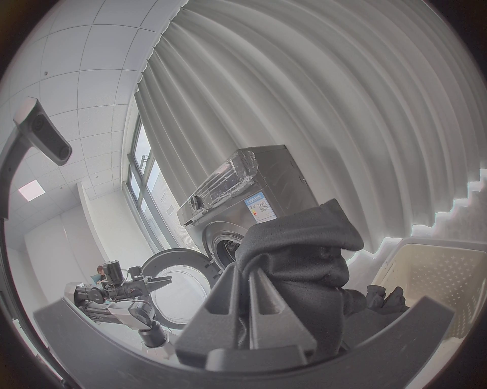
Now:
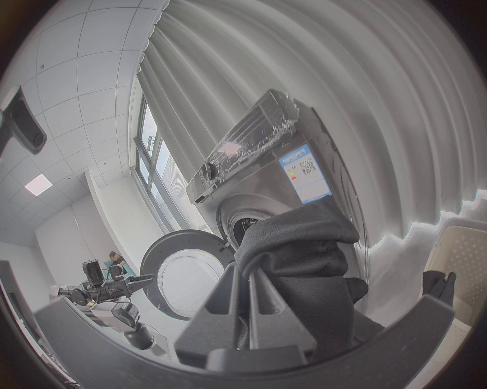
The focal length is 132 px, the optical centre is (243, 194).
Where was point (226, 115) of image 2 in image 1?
[213, 145]
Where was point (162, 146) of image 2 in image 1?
[155, 165]
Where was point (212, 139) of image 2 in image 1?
[201, 166]
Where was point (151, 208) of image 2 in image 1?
[140, 223]
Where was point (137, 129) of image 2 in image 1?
[130, 146]
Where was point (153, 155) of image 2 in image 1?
[145, 173]
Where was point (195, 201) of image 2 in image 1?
[184, 224]
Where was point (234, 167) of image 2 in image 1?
[214, 202]
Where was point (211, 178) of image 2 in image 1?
[197, 208]
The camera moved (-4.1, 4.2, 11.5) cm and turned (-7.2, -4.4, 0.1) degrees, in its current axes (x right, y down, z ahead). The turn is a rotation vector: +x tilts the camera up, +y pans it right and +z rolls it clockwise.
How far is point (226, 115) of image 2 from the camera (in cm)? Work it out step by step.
Same point in image 1: (213, 145)
Lens distortion: too large to triangulate
Depth by eye ≈ 79.2 cm
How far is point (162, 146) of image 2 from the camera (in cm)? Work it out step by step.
Same point in image 1: (155, 165)
Lens distortion: too large to triangulate
Depth by eye ≈ 193.5 cm
